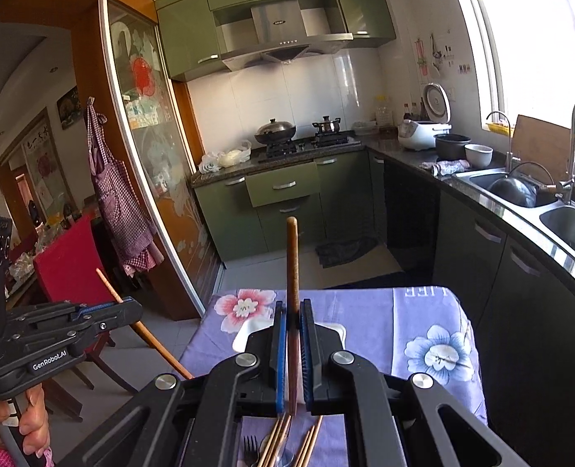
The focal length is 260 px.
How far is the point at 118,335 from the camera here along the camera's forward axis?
159.1 cm

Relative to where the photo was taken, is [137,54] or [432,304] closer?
[432,304]

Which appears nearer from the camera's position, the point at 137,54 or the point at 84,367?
the point at 137,54

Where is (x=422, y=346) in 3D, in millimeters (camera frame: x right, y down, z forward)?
(253, 208, 395)

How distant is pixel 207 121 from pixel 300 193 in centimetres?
112.1

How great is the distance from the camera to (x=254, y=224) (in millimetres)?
1911

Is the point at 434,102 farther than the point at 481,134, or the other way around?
the point at 434,102

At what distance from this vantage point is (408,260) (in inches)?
54.85

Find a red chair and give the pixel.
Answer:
[67, 273]

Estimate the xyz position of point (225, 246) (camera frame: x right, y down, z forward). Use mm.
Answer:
(-493, 102, 2007)

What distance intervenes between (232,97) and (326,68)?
2.799ft

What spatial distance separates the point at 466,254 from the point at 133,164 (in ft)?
4.924

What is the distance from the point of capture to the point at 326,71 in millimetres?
1905

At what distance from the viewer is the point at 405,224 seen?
133.5cm

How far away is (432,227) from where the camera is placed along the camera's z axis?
1.025 meters

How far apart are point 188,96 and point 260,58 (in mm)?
712

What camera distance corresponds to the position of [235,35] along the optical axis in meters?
1.678

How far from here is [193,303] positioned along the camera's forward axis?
4.758 feet
